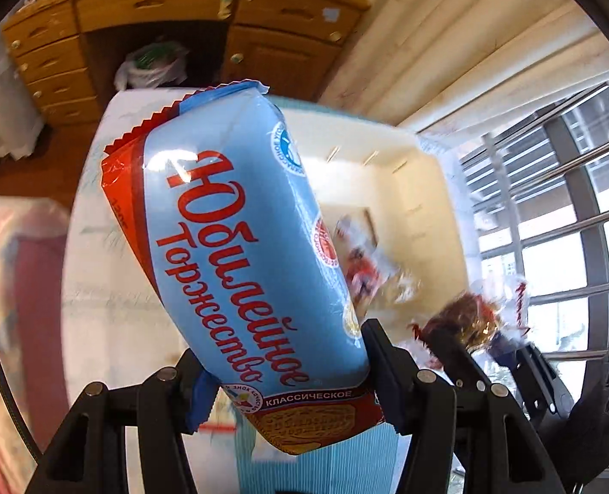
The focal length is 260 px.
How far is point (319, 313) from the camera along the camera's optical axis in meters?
0.08

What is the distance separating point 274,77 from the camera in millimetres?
748

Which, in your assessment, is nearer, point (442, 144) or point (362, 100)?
point (442, 144)

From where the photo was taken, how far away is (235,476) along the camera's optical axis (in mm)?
213

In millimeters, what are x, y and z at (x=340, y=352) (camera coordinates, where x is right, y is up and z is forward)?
(13, -36, 85)

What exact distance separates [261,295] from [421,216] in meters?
0.33

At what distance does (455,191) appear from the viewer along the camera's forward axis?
0.44 m

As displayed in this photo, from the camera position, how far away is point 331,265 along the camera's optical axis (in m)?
0.08

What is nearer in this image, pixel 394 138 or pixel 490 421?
pixel 490 421

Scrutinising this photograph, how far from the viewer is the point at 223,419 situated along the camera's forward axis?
21.9 centimetres

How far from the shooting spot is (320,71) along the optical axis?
2.389ft

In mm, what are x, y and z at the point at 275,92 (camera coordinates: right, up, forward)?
(-97, 546, 815)

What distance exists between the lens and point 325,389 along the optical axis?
0.09 m

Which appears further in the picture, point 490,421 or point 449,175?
point 449,175

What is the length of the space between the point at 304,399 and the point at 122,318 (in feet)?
0.76

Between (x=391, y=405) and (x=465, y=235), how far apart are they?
0.45 metres

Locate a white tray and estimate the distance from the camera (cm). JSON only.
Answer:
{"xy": [432, 172], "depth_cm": 31.9}

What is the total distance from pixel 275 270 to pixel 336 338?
0.106ft
